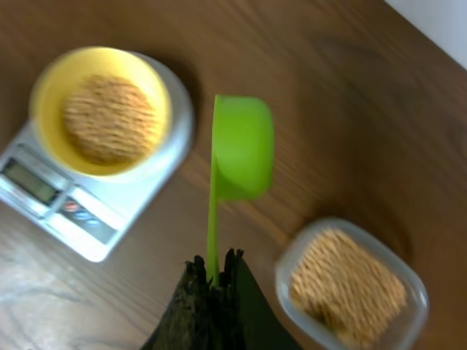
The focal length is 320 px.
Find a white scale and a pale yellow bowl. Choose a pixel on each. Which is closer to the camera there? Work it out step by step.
White scale: pixel (86, 208), depth ~ 34.5 cm
Pale yellow bowl: pixel (103, 61), depth ~ 30.4 cm
Compare the depths: 30.4 < 34.5
Closer: pale yellow bowl
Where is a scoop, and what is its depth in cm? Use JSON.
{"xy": [243, 134], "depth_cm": 11.6}
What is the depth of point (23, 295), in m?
0.353
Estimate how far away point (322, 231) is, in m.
0.328
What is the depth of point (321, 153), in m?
0.402
